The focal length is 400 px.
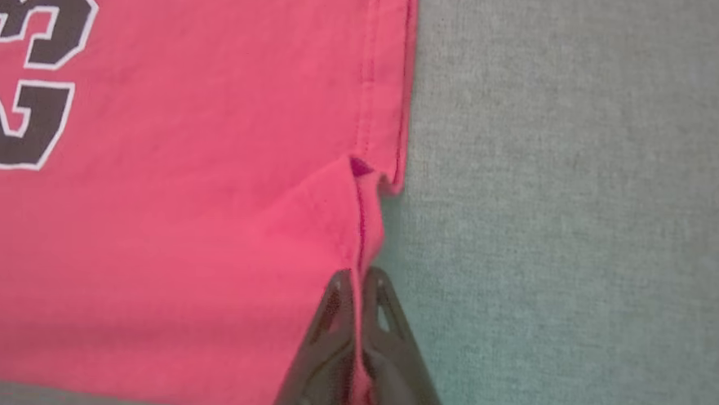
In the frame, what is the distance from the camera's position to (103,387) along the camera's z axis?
15.3 centimetres

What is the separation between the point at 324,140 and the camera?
0.536ft

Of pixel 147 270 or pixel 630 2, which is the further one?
pixel 630 2

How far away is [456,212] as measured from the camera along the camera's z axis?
0.517ft

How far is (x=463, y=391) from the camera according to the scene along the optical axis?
145 mm

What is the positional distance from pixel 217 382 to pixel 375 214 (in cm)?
9.1

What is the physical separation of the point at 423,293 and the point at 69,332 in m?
0.143

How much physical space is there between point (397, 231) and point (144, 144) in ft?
0.364

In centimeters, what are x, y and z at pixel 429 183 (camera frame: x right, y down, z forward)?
(2.8, -0.7, 16.1)

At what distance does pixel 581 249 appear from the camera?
0.153 meters

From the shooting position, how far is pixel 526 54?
0.574 feet

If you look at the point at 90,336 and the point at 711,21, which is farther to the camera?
the point at 711,21

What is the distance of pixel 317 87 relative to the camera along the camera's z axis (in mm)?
170

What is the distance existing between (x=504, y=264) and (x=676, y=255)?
0.216 feet

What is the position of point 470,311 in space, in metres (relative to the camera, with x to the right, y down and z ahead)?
(0.042, 0.042, 0.150)

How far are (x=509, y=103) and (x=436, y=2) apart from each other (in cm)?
5.5

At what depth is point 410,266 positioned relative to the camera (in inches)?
6.07

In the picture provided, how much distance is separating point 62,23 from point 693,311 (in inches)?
11.44

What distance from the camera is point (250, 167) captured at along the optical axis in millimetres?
164

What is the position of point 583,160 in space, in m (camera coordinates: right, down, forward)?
(0.088, -0.016, 0.161)
